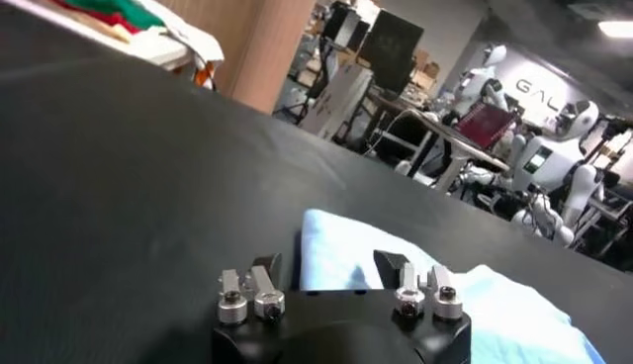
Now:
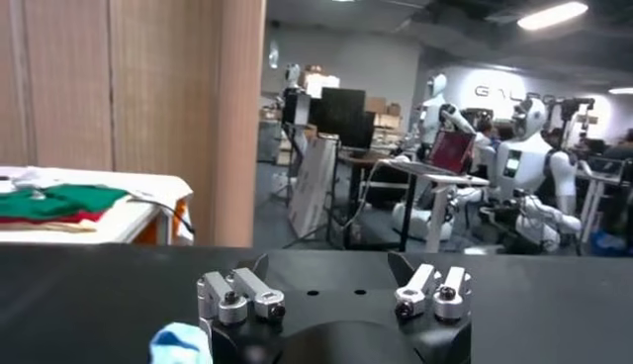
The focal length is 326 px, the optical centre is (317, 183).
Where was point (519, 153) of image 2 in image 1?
[549, 152]
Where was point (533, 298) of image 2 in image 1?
[555, 272]
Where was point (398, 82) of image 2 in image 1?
[447, 43]
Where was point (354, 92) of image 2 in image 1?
[412, 27]
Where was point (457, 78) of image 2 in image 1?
[507, 62]
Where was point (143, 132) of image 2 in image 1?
out of view
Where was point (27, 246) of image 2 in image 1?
[52, 24]
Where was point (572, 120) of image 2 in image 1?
[611, 141]
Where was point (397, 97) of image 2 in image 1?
[440, 58]
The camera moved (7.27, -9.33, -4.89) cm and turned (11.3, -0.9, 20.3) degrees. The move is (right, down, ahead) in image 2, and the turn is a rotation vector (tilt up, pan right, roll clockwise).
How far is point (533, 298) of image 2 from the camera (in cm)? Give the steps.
In image 1: (555, 272)
Lens distortion: small
Without the rotation = (555, 272) rotated by (-11.3, 0.9, -20.3) degrees = (604, 248)
Parallax in x = 604 - 533 = 71 px
Pixels from centre = 604 - 317 = 287 px
Depth = (focal length * move right - pixels from centre * move ahead) / parallax = (326 * 7.27 - 287 * (-4.89)) / 71 = (2370.02 - (-1403.43)) / 71 = 3773.45 / 71 = 53.1 cm
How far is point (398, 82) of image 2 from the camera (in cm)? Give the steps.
In image 1: (447, 43)
Lens distortion: small
Without the rotation = (447, 43) rotated by (-11.3, 0.9, -20.3) degrees = (401, 79)
Parallax in x = 401 - 398 = 3 px, too small to triangulate
Estimated depth: about 683.5 cm
